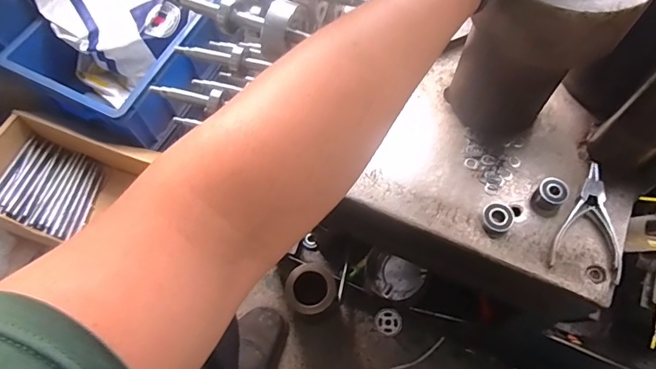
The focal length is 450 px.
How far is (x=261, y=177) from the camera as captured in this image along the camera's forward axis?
9.12 inches

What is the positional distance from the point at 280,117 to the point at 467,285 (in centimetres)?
72.0

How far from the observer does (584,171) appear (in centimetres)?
53.2

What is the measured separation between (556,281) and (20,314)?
1.563 feet

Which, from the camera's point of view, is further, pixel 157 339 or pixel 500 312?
pixel 500 312

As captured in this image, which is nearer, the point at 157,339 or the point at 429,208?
the point at 157,339

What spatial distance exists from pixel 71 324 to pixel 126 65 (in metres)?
0.809

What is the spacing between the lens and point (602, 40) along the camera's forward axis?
40.2 cm

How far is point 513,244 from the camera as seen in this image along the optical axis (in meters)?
0.499

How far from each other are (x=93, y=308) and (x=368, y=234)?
72.7 cm

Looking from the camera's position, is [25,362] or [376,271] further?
[376,271]

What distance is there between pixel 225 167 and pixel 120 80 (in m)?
0.859

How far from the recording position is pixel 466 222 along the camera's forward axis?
510 mm

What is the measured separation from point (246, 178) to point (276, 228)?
37mm

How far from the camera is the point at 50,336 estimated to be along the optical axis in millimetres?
188

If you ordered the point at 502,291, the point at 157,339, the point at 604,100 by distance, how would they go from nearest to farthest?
1. the point at 157,339
2. the point at 604,100
3. the point at 502,291

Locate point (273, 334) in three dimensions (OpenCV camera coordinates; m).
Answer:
(-0.101, 0.278, 0.836)

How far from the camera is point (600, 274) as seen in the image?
1.592ft

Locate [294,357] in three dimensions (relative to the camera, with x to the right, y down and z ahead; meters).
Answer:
(-0.064, 0.330, 0.865)

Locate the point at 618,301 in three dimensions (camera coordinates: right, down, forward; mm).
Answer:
(387, 156, 601)

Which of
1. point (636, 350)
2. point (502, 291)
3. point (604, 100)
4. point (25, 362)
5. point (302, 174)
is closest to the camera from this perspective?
point (25, 362)

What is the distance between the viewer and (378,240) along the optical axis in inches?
35.26

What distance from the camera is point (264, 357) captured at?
0.827m
